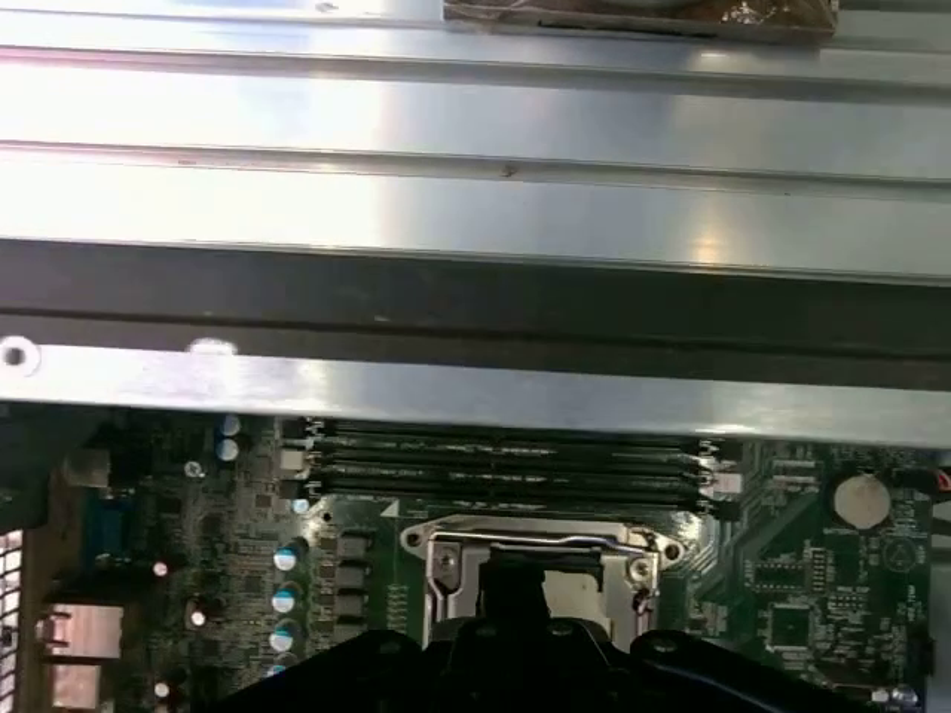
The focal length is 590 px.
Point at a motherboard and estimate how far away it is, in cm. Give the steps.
Position in the image: (262, 541)
Edge pixels: (83, 561), (928, 574)
Size in the image = √((928 - 83)² + (574 - 561)²) = 845 px
True size ≈ 30.3 cm
Depth = focal length × true size / size in the image = 590 × 30.3 / 845 = 21.2 cm
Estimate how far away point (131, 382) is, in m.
0.07
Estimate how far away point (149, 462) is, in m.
0.21
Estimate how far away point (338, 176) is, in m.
0.24
